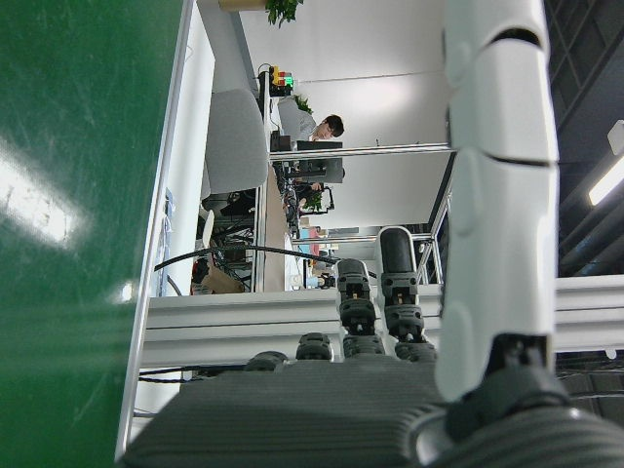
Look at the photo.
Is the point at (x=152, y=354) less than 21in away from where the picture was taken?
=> Yes.
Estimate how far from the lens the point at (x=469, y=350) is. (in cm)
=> Approx. 6.6cm.
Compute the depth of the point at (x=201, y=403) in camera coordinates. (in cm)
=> Approx. 8.3cm.
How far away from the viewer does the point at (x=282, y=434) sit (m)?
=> Approx. 0.073m.
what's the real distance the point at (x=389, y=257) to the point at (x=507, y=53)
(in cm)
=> Approx. 16.1cm.
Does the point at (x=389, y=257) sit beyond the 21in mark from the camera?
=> No.
